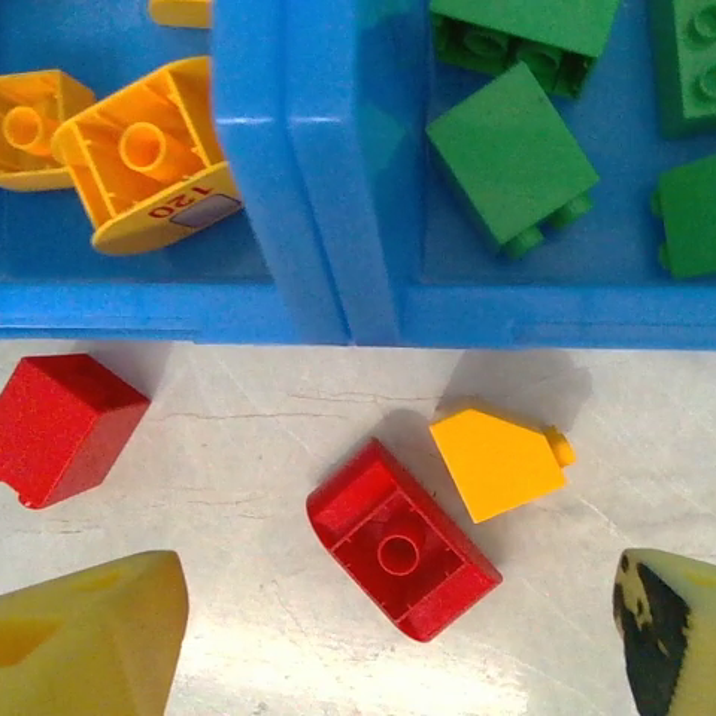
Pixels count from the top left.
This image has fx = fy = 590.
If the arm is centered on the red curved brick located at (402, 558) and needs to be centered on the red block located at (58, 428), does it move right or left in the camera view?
left
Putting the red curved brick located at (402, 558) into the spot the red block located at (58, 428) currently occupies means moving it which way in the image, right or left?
left
